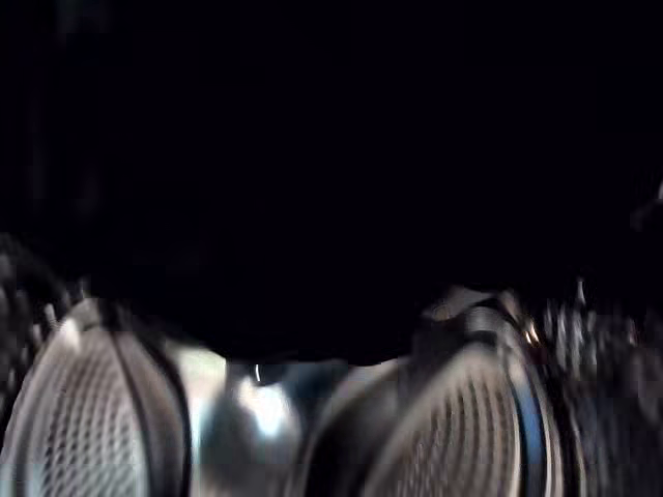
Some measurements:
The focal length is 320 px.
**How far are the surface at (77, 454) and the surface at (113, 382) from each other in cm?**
1.2 centimetres

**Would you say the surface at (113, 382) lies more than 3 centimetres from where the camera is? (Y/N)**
Y

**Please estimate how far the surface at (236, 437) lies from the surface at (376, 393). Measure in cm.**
2.6 centimetres

